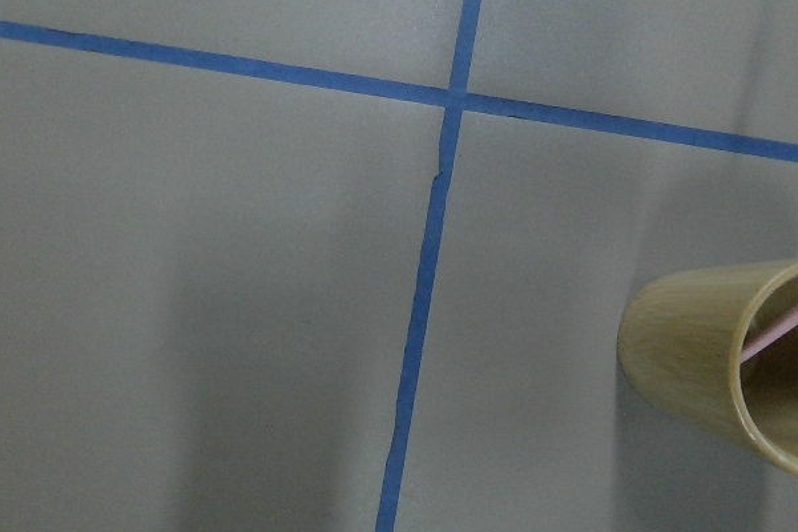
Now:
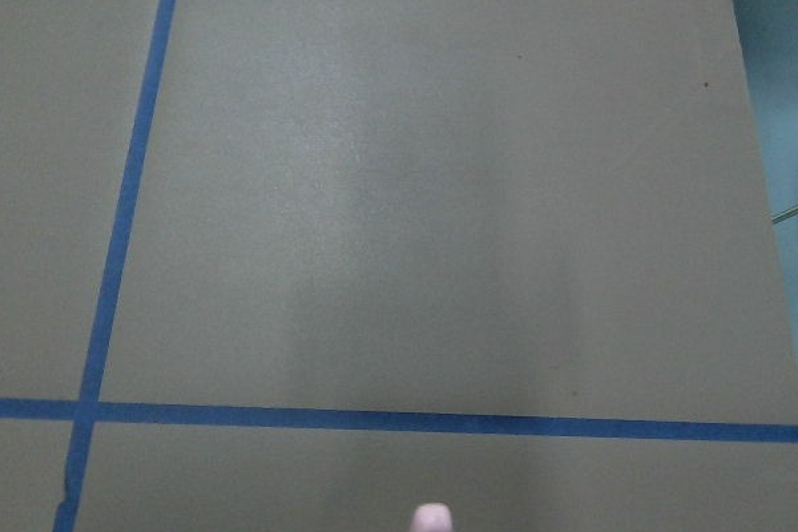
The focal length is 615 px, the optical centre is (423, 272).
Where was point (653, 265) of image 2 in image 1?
out of view
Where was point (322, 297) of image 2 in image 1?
[671, 16]
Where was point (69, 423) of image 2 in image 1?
[442, 109]
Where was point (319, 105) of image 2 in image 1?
out of view
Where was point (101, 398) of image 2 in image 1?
[468, 90]
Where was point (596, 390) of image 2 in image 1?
out of view
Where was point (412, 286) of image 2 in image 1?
[761, 14]
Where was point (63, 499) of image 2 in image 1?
[438, 172]
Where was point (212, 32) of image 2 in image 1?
out of view
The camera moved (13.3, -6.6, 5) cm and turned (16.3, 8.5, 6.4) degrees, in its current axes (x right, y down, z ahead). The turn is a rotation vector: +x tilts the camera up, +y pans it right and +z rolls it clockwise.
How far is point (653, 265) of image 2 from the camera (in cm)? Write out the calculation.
Same point in image 1: out of view, so can't triangulate
Estimated depth ≈ 38.2 cm
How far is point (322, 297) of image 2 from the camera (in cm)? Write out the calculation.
Same point in image 1: (671, 16)
Lens distortion: small
Corrected for the turn = (671, 16) rotated by (-16.3, -8.5, -6.4) degrees = (539, 193)
Shift in x = 539 - 322 = 217 px
Pixels from centre = 539 - 423 = 116 px
Depth = (focal length * move right - pixels from centre * move ahead) / shift = (615 * 13.3 - 116 * 5) / 217 = (8179.5 - 580) / 217 = 7599.5 / 217 = 35.0 cm
